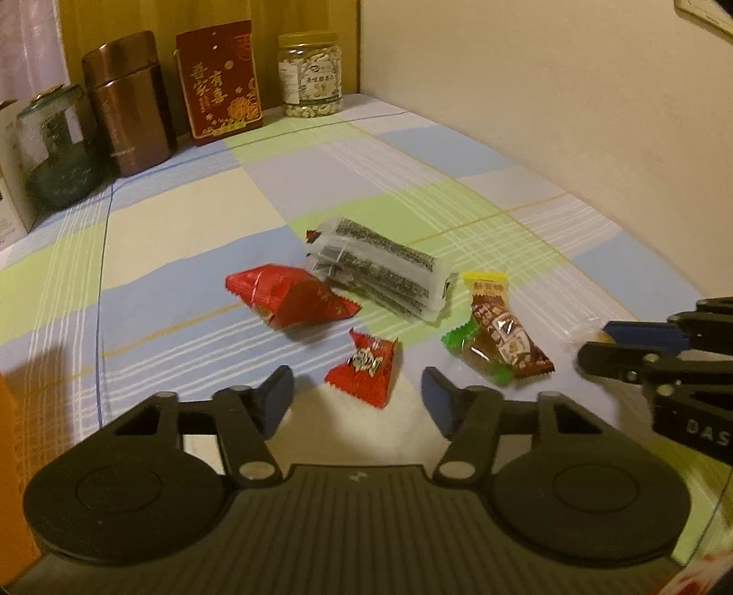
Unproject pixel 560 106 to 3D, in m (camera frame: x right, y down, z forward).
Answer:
(0.223, -0.200, 0.286)

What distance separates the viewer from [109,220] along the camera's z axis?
0.978 ft

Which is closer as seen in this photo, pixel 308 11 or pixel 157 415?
pixel 157 415

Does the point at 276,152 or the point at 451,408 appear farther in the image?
the point at 276,152

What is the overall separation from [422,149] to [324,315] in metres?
0.281

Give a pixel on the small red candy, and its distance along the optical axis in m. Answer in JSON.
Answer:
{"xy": [364, 366], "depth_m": 0.161}

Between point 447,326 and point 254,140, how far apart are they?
14.51 inches

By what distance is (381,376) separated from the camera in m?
0.160

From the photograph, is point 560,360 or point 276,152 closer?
point 560,360

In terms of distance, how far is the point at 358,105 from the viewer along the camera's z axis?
521 mm

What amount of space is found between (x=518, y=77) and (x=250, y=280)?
375mm

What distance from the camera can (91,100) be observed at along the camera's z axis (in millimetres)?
294

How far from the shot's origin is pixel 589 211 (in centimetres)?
29.4

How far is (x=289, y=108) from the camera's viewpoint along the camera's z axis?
1.553 feet

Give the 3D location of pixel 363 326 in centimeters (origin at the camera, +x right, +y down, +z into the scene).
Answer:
(0.4, 2.1, 19.8)

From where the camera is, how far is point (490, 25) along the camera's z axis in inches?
11.85

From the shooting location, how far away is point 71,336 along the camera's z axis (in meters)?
0.189

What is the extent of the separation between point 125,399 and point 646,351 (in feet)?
0.903
